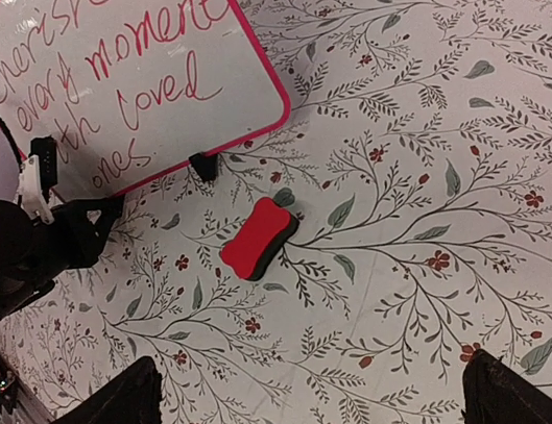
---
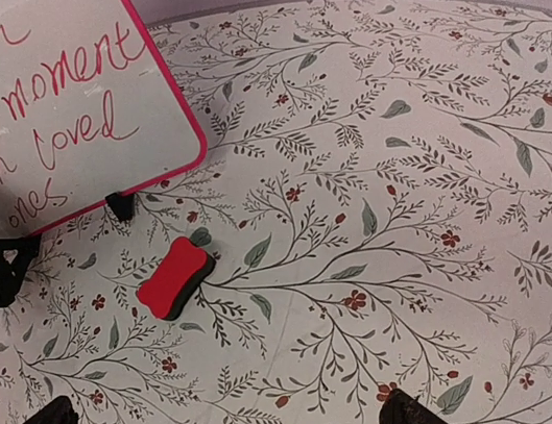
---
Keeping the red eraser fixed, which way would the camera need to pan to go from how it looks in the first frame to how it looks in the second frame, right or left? Right
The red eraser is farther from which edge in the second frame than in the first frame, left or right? Right
